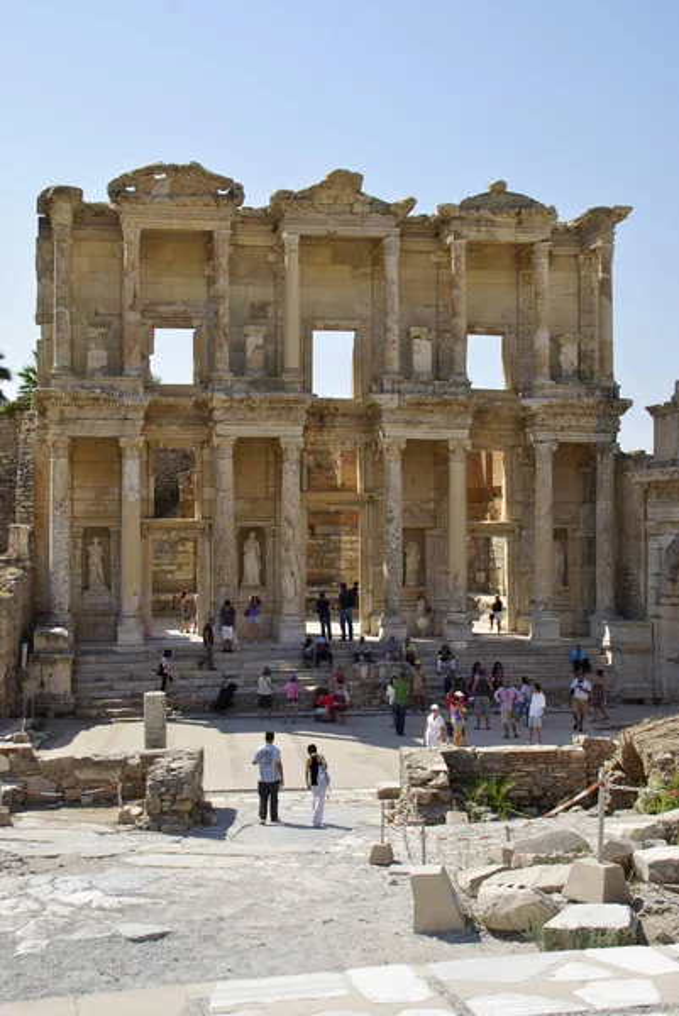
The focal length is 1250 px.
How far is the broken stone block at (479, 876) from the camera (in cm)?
980.5
